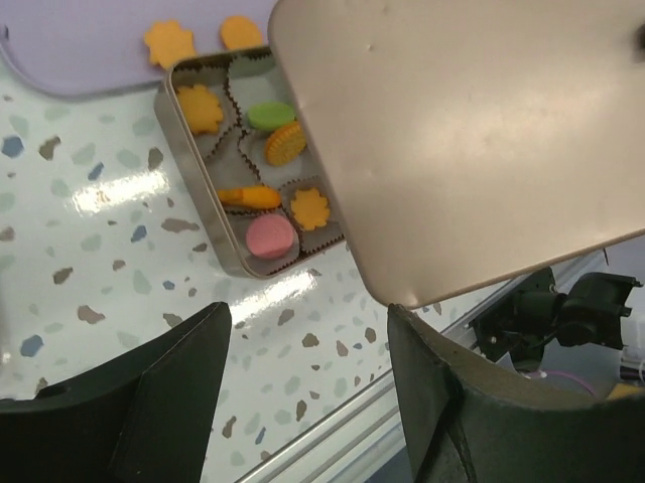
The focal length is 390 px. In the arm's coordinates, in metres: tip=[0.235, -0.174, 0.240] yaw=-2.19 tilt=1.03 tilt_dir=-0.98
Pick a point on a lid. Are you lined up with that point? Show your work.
Lid: at (474, 126)
Going straight down, the gripper lands at: (185, 293)
Error right in the image ~ 0.088 m
Error up in the image ~ 0.087 m
Image right, in the arm's axes = (cos(yaw), sin(yaw)) = (cos(-2.19), sin(-2.19)) = (-0.580, -0.814)
Image up, in the arm's axes = (-sin(yaw), cos(yaw)) = (0.814, -0.580)
Move = error right * image right + error up * image up = 0.088 * (-0.580, -0.814) + 0.087 * (0.814, -0.580) = (0.020, -0.122) m
Goal = tip + move = (0.235, -0.174) + (0.020, -0.122) = (0.255, -0.296) m
Length of the move = sqrt(0.020**2 + (-0.122)**2) = 0.124 m
Lined up (within 0.02 m)? 0.124 >= 0.02, so no
